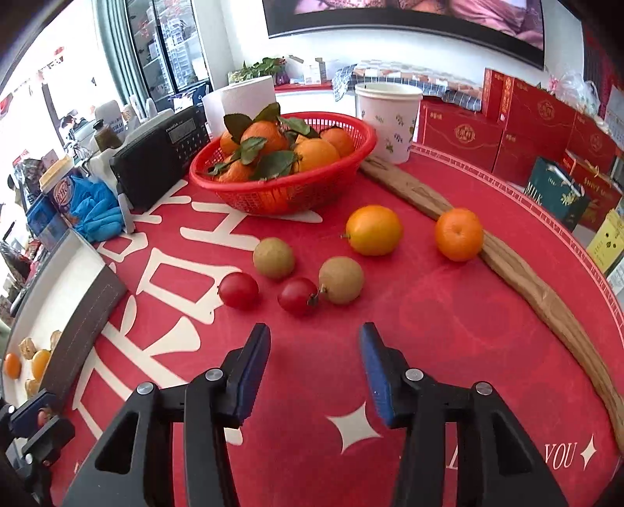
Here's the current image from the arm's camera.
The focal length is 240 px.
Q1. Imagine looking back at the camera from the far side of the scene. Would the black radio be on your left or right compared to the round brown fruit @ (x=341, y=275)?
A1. Right

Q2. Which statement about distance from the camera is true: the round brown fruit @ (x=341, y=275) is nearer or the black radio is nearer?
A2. The round brown fruit is nearer

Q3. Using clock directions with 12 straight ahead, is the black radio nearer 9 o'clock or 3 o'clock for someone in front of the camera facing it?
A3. 3 o'clock

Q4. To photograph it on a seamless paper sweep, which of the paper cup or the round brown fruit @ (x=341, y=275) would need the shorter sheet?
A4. The round brown fruit

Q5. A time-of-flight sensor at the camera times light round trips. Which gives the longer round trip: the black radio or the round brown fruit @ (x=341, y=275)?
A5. The black radio

